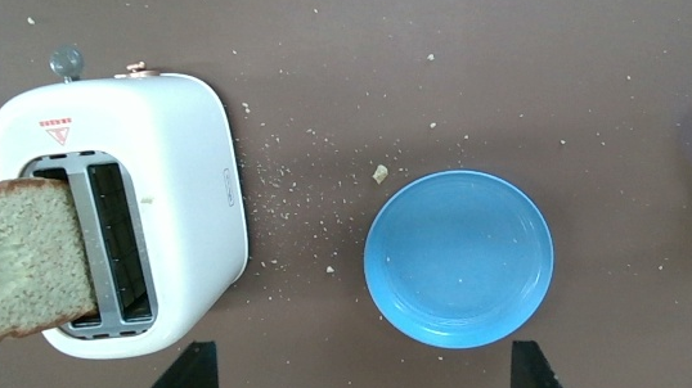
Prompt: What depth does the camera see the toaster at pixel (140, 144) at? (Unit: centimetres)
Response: 37 centimetres.

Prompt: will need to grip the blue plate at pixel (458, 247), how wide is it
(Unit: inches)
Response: 8 inches.

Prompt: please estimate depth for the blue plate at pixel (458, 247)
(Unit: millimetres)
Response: 539 millimetres.

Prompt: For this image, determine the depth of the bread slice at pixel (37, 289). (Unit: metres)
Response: 0.35 metres.

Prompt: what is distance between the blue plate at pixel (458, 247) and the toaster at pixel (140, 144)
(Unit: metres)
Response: 0.33 metres.

